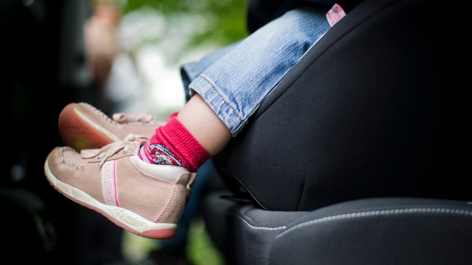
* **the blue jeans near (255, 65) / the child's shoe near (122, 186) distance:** 195 mm.
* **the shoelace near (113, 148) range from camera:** 716 mm.
